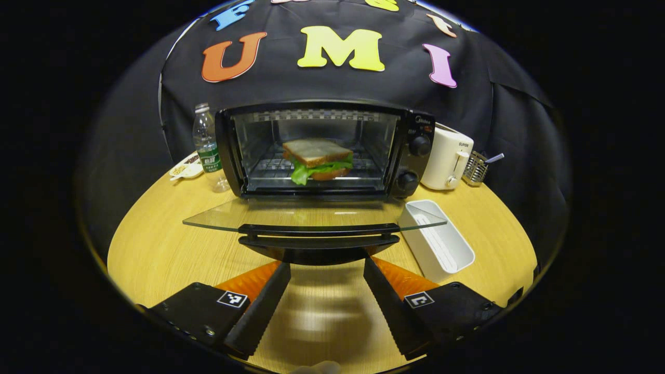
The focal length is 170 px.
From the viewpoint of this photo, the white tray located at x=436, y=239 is 0.208 meters away.
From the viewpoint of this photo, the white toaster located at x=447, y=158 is 0.270 meters away.
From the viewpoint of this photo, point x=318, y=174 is 0.250 meters away.
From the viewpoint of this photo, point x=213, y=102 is 0.453 meters away.
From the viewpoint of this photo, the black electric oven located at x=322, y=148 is 0.281 meters away.
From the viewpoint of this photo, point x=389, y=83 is 0.481 meters away.
